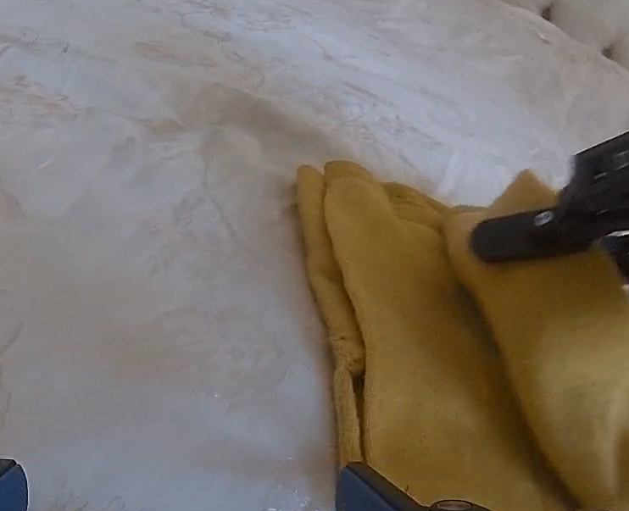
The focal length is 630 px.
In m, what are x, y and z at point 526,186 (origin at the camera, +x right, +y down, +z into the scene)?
(0.088, -0.029, 0.249)

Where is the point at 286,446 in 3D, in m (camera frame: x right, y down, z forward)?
(-0.008, 0.061, 0.196)

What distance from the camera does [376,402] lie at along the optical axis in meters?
0.223

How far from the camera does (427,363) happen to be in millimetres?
246

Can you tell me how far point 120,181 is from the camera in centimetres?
27.8

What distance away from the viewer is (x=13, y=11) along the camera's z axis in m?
0.388

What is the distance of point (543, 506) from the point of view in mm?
208

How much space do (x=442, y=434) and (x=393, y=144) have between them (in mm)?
274

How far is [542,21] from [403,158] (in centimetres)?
91.4

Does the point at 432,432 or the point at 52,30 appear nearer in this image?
the point at 432,432

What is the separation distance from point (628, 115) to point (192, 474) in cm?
103.5

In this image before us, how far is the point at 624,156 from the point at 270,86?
30.9cm

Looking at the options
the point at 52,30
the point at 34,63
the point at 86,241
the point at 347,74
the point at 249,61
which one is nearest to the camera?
the point at 86,241

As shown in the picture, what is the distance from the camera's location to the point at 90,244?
235 millimetres

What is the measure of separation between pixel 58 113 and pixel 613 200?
0.261m

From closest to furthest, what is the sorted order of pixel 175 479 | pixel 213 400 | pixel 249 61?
pixel 175 479
pixel 213 400
pixel 249 61

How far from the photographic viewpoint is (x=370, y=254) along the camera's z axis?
0.953ft

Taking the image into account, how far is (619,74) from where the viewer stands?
1.064 meters

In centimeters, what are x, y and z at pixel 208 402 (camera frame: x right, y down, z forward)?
(-3.4, 4.7, 19.6)

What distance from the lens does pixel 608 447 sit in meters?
0.207

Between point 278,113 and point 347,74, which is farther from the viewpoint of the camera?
point 347,74

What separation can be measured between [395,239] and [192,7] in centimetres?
36.1

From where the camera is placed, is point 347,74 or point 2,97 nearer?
point 2,97
